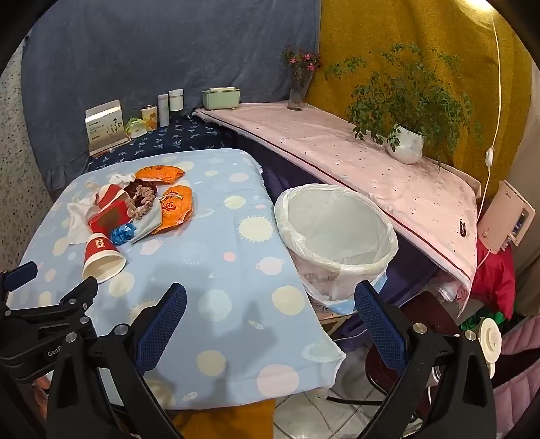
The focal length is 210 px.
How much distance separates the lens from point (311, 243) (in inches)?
22.50

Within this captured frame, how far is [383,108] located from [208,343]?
893 mm

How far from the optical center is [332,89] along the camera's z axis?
1.037 metres

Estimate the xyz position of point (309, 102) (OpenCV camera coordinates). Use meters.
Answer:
(0.258, -0.849, 1.229)

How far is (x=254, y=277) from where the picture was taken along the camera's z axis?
0.300 m

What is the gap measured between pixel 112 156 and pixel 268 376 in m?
0.942

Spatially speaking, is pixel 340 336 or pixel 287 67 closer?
pixel 340 336

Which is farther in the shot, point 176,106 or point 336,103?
point 336,103

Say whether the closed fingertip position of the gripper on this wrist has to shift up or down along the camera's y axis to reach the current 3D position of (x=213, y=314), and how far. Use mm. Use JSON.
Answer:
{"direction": "down", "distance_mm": 78}

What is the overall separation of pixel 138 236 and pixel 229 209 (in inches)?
7.30

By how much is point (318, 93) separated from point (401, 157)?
789 mm

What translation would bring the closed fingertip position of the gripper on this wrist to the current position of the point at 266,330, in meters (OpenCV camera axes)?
(-0.008, 0.094, 0.111)

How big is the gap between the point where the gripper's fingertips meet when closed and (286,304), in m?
0.159

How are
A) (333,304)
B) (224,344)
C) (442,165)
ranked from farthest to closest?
(442,165) > (333,304) > (224,344)

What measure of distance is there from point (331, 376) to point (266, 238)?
243 mm

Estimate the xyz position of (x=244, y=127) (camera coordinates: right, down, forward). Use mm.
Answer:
(-103, -382, 735)

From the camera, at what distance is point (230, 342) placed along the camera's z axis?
0.223 m

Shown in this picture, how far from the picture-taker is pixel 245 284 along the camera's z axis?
0.950ft

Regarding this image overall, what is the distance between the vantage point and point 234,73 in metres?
0.993

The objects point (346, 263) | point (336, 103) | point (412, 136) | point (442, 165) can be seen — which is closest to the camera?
point (346, 263)

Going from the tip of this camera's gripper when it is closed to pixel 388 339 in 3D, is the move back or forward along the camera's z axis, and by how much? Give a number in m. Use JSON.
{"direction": "back", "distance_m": 0.062}

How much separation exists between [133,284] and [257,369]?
0.713 ft

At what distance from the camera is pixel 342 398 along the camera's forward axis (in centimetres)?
66.7

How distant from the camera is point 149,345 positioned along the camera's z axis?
63 mm

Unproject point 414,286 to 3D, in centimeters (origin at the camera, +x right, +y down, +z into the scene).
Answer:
(46.8, 19.6, 54.8)

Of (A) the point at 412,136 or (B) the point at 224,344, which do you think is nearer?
(B) the point at 224,344

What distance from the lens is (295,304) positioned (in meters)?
0.272
